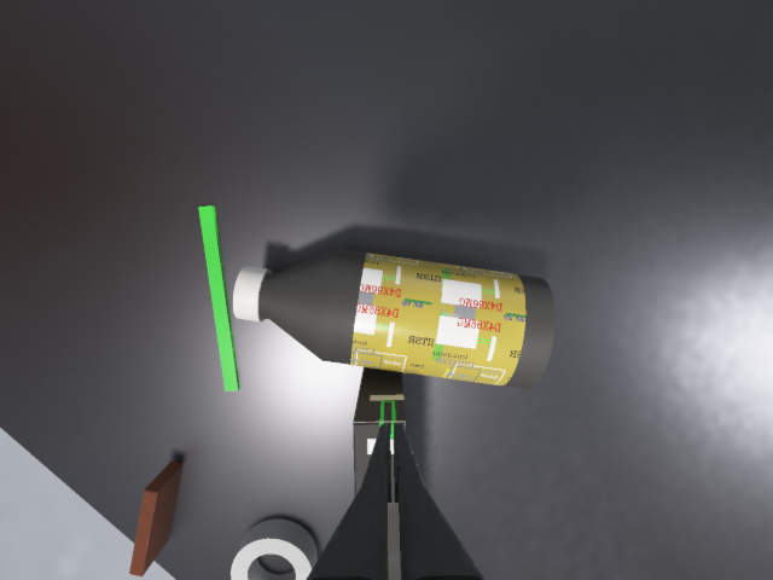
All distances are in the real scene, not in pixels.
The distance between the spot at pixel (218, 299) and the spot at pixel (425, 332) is 0.141 metres.
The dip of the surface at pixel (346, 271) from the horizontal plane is 46 degrees.
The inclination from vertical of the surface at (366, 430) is 88 degrees.
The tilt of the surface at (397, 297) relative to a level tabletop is 25 degrees.
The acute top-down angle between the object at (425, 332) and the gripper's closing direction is 9 degrees.
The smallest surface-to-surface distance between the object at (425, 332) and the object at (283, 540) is 0.130 metres.
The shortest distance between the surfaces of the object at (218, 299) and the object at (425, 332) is 0.025 metres.
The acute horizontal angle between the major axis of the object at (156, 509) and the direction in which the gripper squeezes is 75 degrees.
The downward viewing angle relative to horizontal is 82 degrees.
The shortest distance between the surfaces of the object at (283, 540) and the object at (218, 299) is 0.096 metres.
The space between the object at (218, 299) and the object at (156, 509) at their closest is 0.062 metres.
